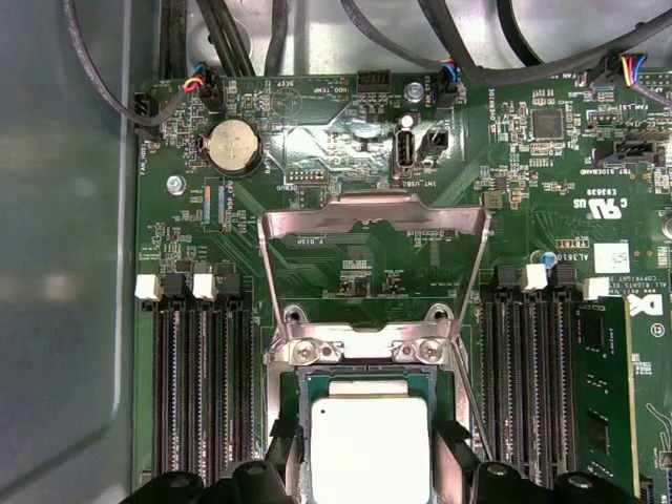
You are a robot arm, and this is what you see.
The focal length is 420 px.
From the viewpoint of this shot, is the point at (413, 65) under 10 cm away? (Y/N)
N

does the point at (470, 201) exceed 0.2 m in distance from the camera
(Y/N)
N

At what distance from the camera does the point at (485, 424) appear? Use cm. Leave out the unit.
15.3

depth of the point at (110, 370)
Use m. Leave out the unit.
0.150

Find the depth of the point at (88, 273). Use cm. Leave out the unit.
13.9

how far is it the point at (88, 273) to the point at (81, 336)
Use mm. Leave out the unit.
21

